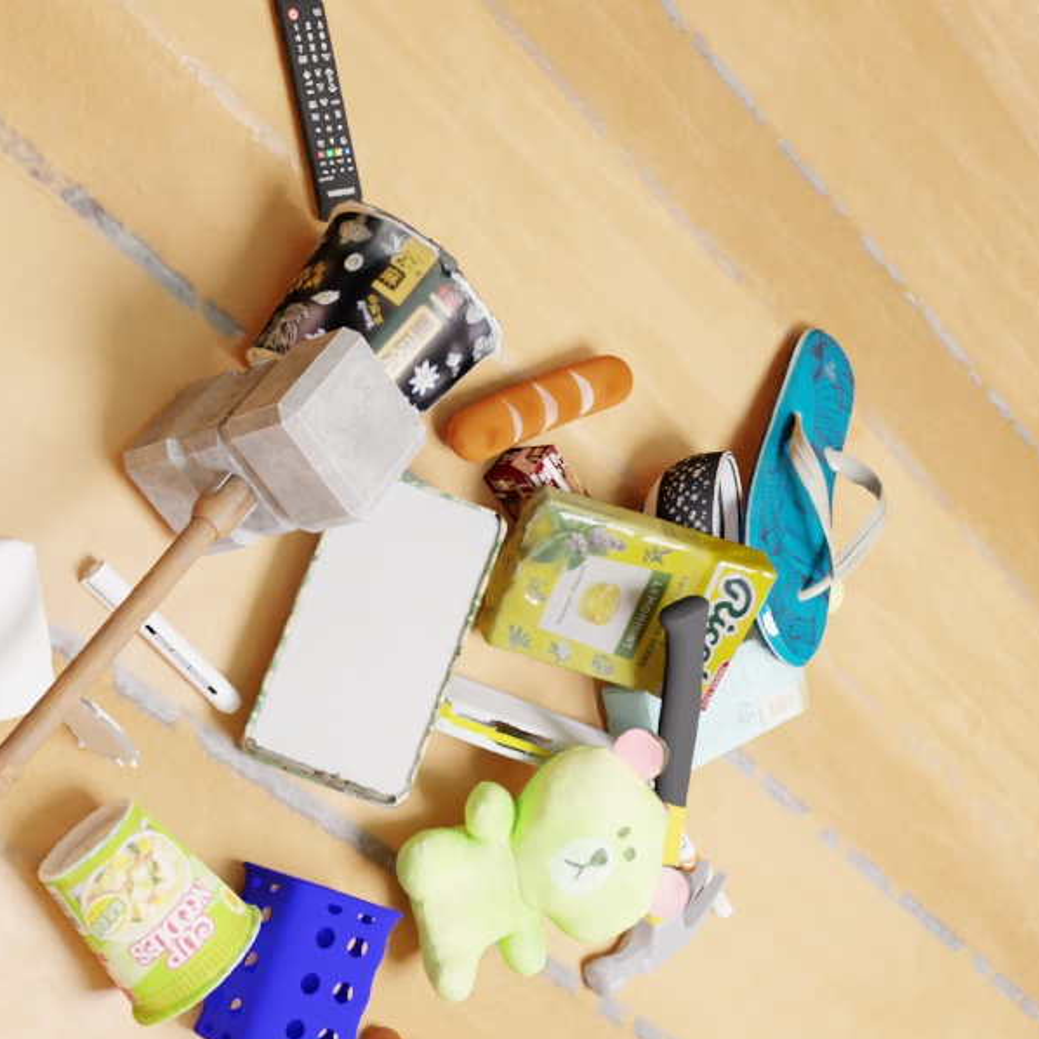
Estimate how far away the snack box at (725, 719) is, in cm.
122.9
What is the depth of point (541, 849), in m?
1.032
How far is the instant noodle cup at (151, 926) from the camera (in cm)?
94.7
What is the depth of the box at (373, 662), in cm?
102.7
